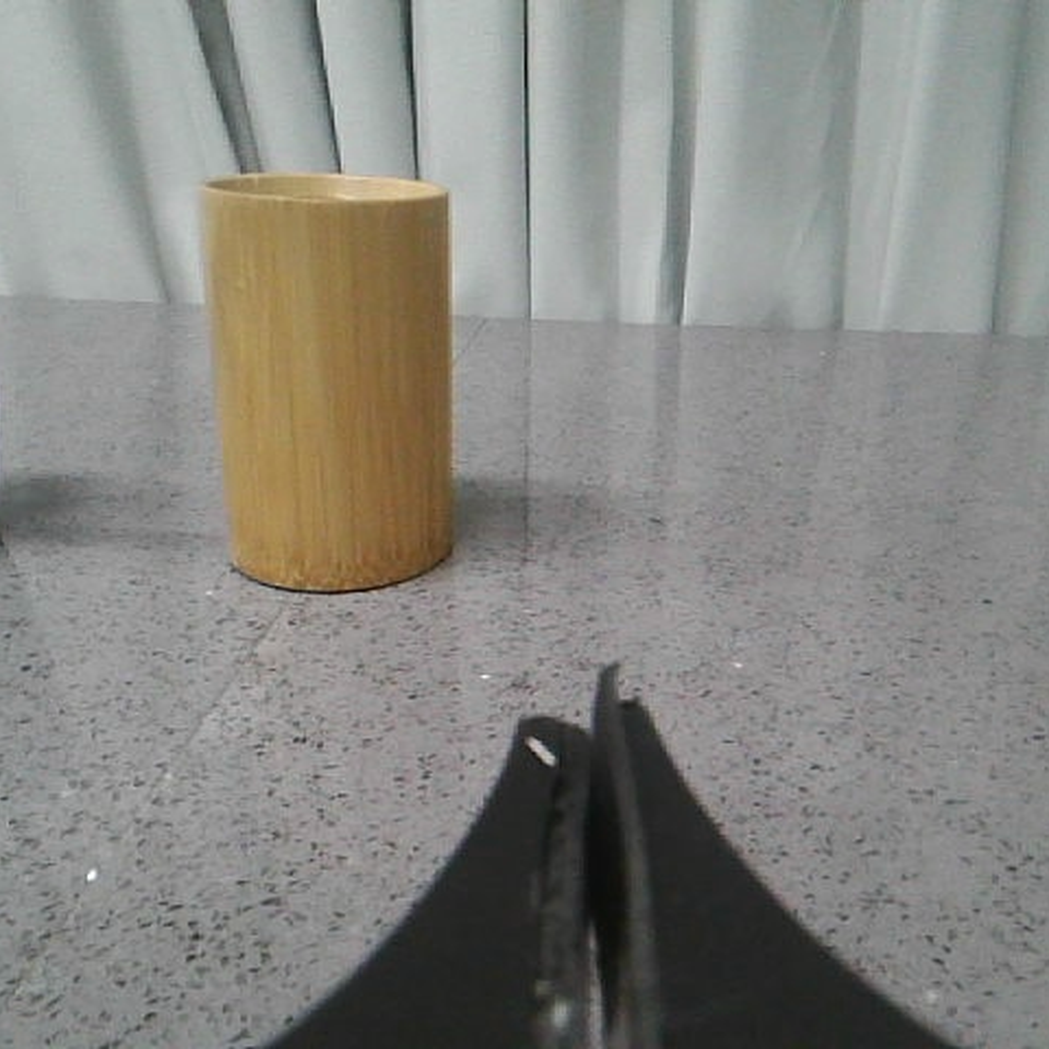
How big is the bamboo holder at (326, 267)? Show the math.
Actual span ~ 14.9 cm
Edge pixels: (325, 174), (331, 592)
Apparent span = sqrt((331 - 325)**2 + (592 - 174)**2) = 418 px
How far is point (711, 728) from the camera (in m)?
0.297
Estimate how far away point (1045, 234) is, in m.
0.717
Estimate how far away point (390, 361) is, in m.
0.343
